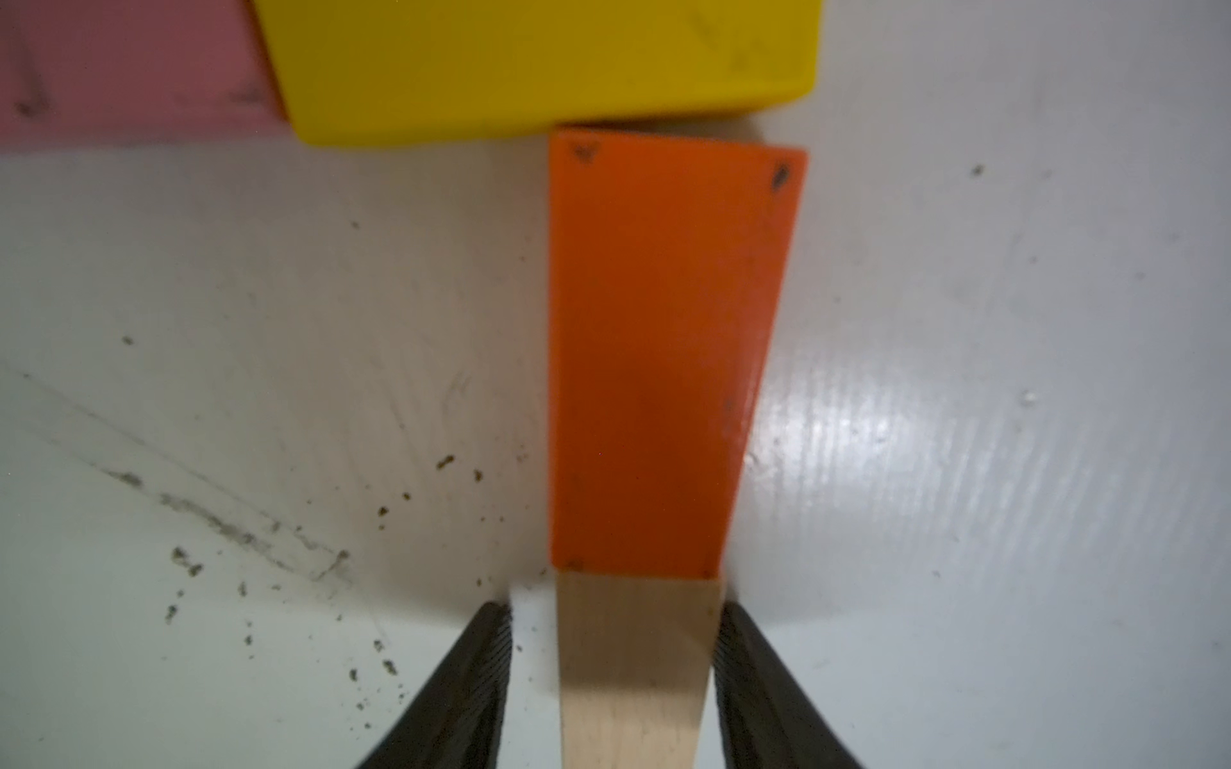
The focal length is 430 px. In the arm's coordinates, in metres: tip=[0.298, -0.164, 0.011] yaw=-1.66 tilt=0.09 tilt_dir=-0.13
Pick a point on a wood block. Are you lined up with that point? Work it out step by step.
Wood block: pixel (632, 666)
Where the gripper would land: (613, 624)
Gap right in the picture ≈ 0.003 m
Gap up in the picture ≈ 0.007 m (measured parallel to the ground, though from here the point appears below the landing spot)
Picture right, in the arm's axes = (cos(yaw), sin(yaw)) = (cos(-1.66), sin(-1.66)) = (-0.089, -0.996)
Picture up, in the arm's axes = (-sin(yaw), cos(yaw)) = (0.996, -0.089)
Move = gap right × picture right + gap up × picture up = 0.003 × (-0.089, -0.996) + 0.007 × (0.996, -0.089) = (0.007, -0.004) m
Goal = tip + move = (0.298, -0.164) + (0.007, -0.004) = (0.305, -0.168) m
Length of the move = √(0.007² + (-0.004)²) = 0.008 m
Lined up (within 0.02 m)? 0.008 < 0.02, so yes
